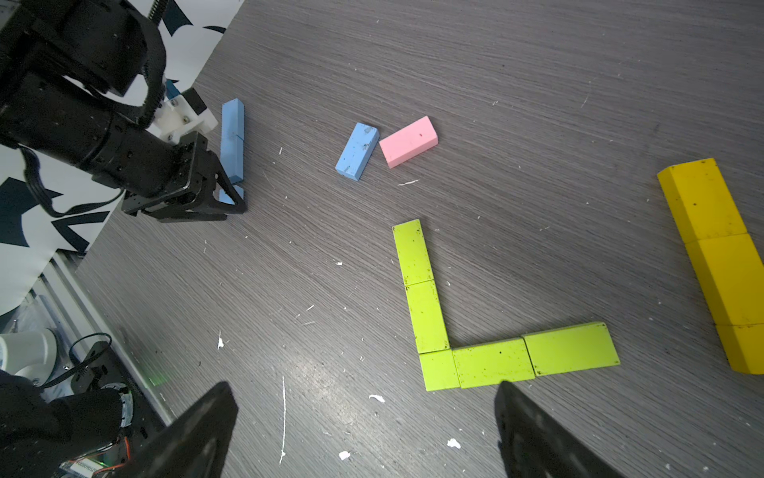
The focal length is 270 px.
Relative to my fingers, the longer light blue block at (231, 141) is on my left.
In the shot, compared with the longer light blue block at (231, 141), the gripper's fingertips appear lower.
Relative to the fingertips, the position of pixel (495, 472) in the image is lower.
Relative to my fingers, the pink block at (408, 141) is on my right.
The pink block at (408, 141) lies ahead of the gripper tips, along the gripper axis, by 252 mm.
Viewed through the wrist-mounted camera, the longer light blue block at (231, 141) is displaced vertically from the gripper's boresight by 35 mm up.
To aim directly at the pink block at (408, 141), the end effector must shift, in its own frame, up.
